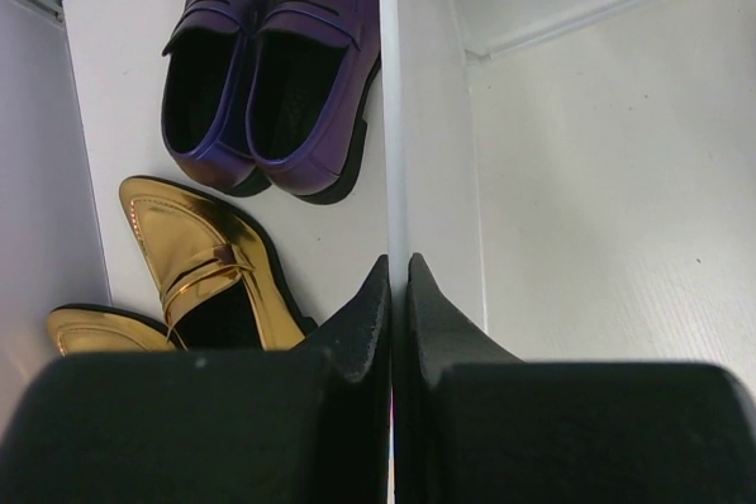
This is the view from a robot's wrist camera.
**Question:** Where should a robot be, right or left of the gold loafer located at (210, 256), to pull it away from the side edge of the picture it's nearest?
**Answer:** right

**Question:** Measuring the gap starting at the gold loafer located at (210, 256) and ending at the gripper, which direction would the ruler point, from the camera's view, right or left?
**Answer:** right

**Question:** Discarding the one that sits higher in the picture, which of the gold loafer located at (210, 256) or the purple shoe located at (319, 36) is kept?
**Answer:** the gold loafer

